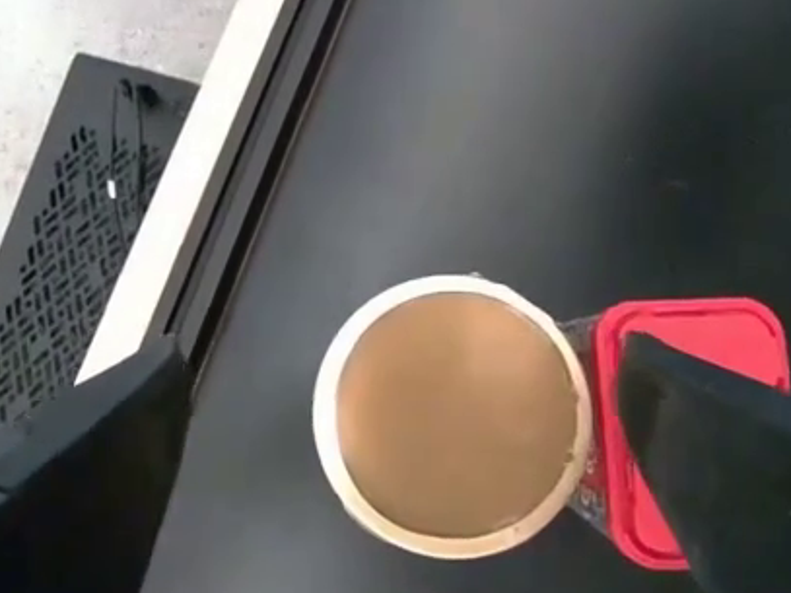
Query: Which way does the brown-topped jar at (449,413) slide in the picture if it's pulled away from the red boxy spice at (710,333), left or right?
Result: left
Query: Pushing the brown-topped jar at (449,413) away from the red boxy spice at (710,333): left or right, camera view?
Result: left
